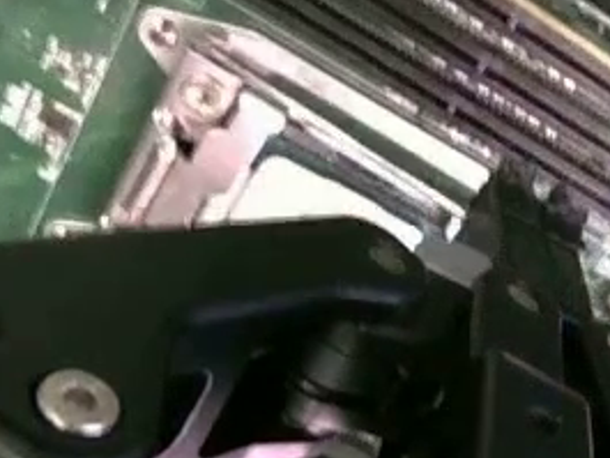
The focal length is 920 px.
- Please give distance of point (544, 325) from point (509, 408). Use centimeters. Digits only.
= 2.6
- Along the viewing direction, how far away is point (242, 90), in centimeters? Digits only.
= 18.0
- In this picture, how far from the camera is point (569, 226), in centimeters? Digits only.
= 14.9
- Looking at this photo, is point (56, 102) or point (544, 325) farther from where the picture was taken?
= point (56, 102)
